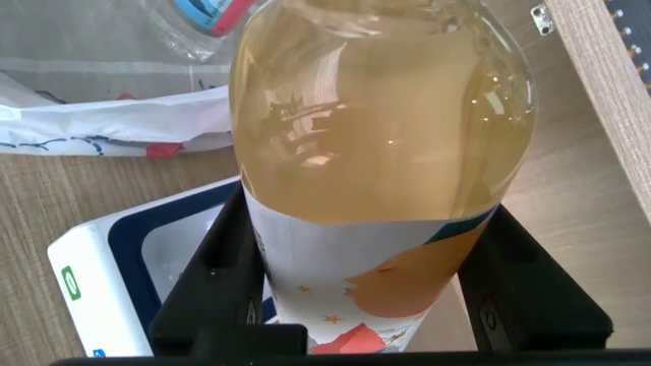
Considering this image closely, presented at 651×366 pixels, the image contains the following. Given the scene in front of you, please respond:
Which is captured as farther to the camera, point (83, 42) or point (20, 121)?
point (83, 42)

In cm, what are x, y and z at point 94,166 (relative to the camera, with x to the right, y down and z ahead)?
(-15.2, -1.0, 21.8)

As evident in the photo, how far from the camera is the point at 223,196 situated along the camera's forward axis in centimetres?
23.8

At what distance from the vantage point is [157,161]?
0.245m

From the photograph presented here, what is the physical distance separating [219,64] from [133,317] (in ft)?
0.783

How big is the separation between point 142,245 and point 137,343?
0.178ft

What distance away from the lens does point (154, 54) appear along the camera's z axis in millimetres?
285

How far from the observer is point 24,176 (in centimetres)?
19.2

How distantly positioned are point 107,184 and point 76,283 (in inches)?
2.58

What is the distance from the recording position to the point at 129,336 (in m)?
0.177

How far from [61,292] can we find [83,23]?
198 millimetres

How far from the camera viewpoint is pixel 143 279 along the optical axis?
19.4 centimetres

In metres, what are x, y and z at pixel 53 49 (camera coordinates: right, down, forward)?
(-0.196, -0.096, 0.237)

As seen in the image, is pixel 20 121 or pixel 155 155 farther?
pixel 155 155

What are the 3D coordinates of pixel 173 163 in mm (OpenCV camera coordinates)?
(-115, -14, 252)

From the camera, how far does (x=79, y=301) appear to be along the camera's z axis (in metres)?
0.189

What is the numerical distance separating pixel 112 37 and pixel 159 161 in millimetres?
114

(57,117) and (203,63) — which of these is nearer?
(57,117)

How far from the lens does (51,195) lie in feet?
0.652

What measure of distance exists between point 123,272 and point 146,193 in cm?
6.7

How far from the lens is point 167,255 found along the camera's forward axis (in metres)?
0.208
